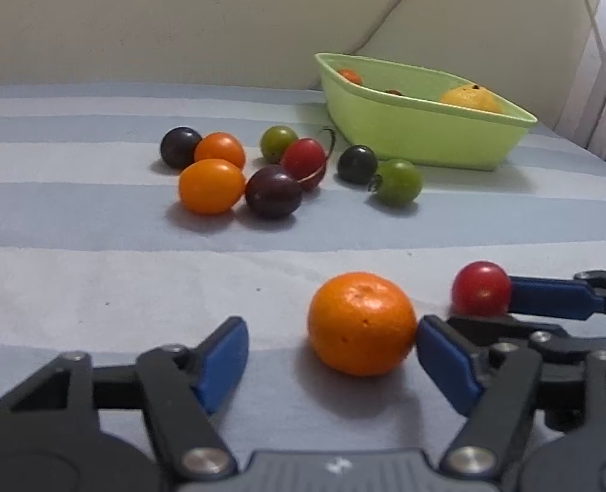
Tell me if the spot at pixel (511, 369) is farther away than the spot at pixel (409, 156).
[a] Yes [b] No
[b] No
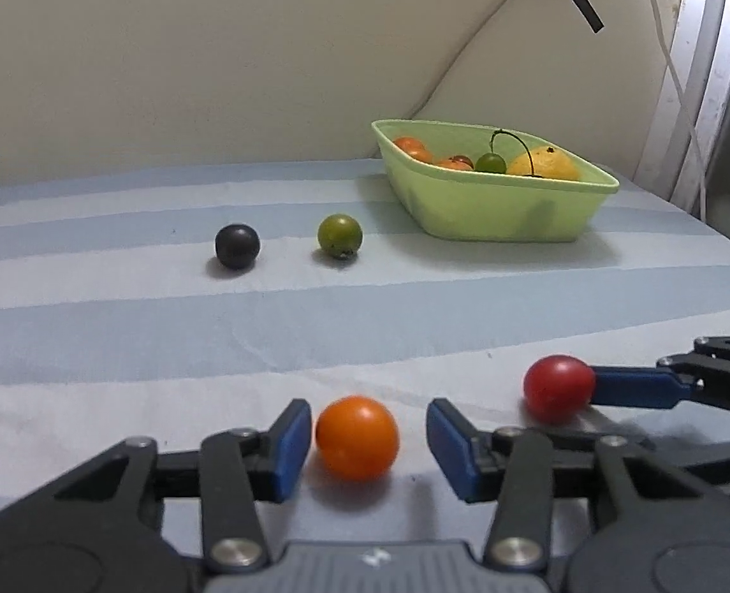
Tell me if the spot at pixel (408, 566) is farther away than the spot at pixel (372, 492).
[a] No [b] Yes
[a] No
